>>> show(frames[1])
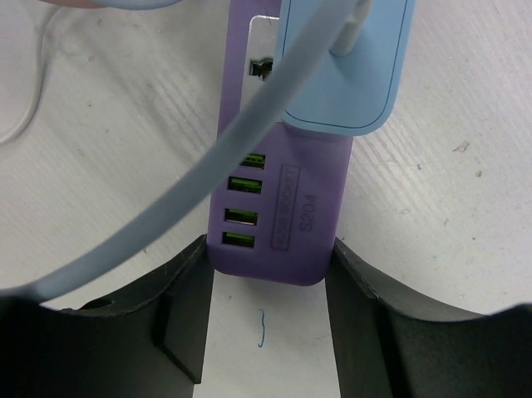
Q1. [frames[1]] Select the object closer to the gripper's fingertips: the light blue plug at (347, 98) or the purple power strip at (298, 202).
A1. purple power strip

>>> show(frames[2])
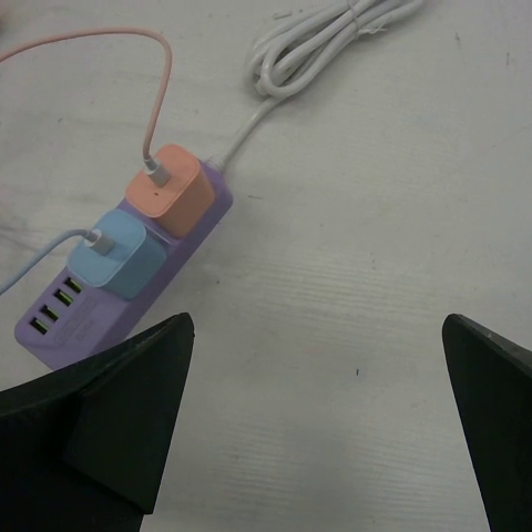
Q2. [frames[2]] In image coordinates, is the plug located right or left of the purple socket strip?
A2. right

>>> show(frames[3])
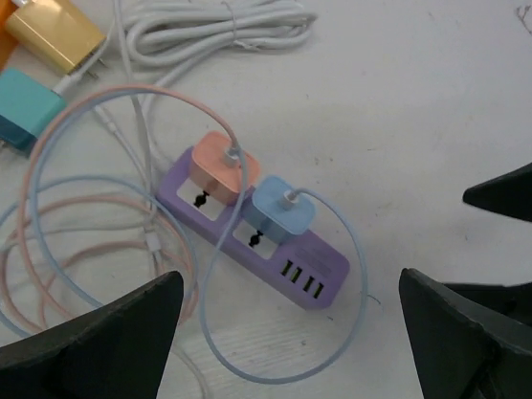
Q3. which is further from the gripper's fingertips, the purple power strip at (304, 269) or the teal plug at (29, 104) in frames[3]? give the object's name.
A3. teal plug

